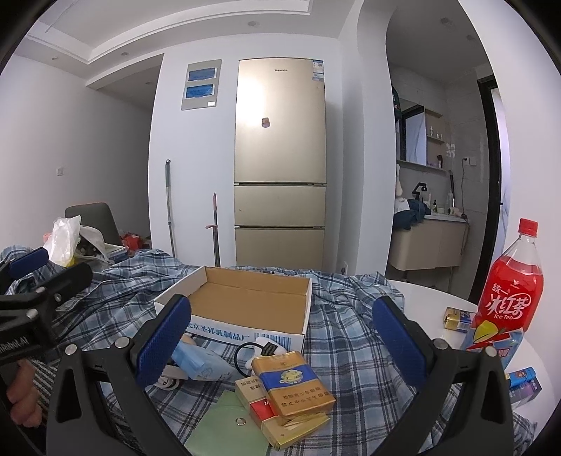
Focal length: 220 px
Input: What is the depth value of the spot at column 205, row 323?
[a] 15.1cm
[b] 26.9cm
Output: b
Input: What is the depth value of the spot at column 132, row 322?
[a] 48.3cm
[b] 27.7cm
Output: b
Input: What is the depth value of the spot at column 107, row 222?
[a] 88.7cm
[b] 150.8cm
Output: a
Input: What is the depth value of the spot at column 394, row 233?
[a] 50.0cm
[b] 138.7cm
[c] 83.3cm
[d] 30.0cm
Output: b
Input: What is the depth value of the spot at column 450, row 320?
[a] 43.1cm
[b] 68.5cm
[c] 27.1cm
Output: c
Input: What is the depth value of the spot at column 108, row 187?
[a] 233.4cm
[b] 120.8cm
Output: a
